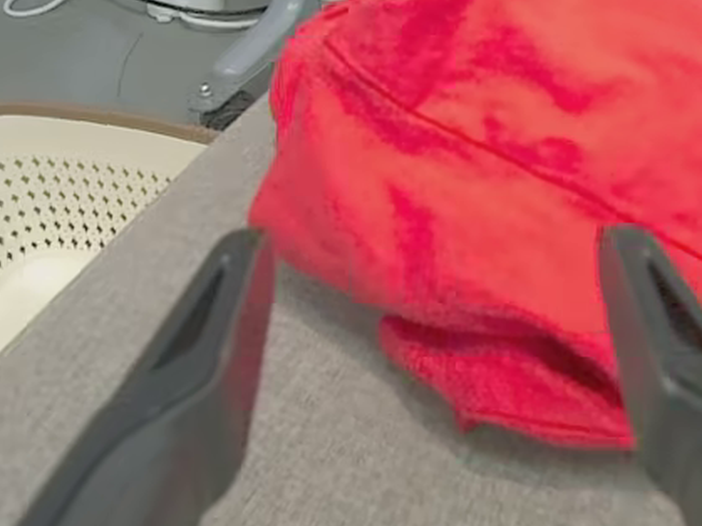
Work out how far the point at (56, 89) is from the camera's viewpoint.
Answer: Estimated at 95.1 cm.
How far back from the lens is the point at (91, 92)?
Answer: The camera is 94.0 cm from the point at (91, 92).
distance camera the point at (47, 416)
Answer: 22.1 cm.
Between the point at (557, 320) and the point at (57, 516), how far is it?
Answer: Somewhere around 10.4 cm.
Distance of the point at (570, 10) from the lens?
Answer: Roughly 19.3 cm from the viewpoint.
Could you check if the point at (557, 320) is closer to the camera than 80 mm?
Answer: no
